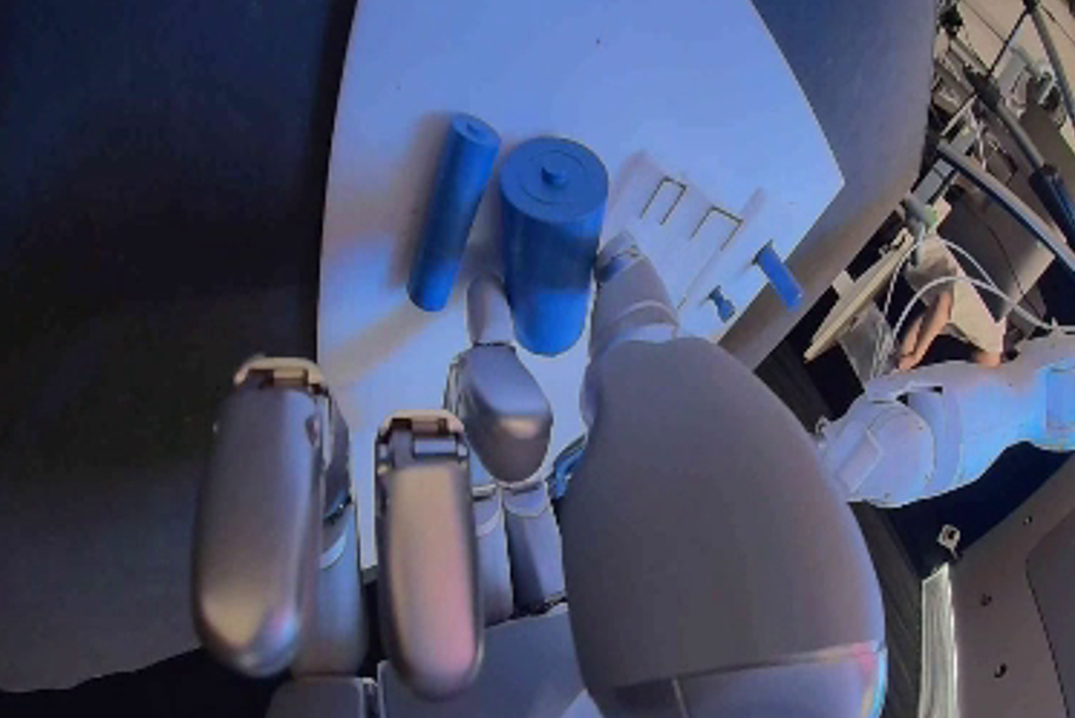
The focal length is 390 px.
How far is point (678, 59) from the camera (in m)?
0.117
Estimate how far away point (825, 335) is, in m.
1.622
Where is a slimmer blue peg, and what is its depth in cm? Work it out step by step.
Position in the image: (456, 211)
Opposite edges: (418, 304), (480, 118)
Size in pixels = √((480 - 418)² + (304 - 118)²) = 196 px
Actual size ≈ 4.9 cm
Depth = focal length · actual size / size in pixels = 390 · 4.9 / 196 = 9.8 cm
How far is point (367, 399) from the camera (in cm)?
15.3
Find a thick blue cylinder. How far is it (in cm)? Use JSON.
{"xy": [549, 240], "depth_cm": 11.1}
